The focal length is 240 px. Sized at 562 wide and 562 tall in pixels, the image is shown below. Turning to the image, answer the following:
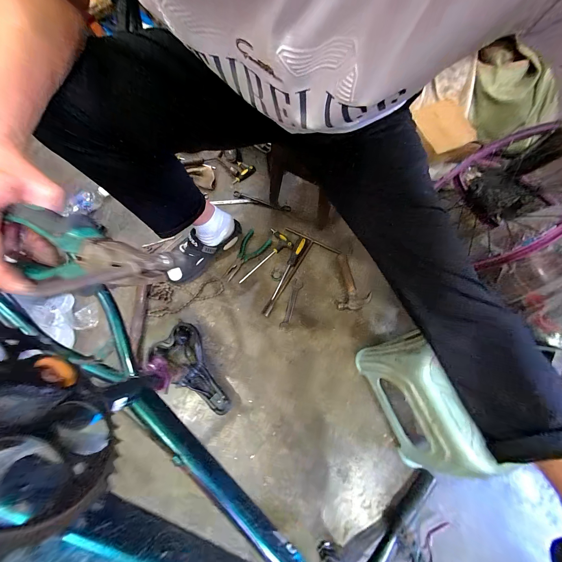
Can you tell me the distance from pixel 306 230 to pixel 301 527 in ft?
2.471

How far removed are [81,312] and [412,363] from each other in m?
0.880

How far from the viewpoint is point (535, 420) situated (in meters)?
0.337

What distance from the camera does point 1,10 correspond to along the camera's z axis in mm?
220

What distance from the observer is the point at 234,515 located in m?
0.310

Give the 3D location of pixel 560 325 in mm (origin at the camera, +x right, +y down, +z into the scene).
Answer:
(525, 83, 446)

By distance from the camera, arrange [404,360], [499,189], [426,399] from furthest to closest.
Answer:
[499,189]
[404,360]
[426,399]

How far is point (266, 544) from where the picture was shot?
12.20 inches

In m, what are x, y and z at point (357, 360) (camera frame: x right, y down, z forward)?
(0.205, 0.212, 0.640)

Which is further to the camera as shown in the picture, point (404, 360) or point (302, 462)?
point (302, 462)

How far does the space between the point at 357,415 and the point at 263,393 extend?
242mm

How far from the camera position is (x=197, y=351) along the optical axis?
0.573 metres

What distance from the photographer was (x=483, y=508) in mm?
546

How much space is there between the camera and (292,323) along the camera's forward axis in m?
0.684

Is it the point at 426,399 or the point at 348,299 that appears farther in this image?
the point at 348,299

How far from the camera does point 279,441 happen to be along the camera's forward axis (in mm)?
580

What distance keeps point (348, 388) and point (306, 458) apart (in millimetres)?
190

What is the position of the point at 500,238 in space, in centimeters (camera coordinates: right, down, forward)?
(48.9, -9.5, 53.1)

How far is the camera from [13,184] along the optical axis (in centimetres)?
19.0

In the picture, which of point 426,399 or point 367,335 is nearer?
point 426,399

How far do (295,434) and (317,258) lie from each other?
48.7 cm

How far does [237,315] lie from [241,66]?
0.572m

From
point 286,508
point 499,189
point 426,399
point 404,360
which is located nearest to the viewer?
point 426,399
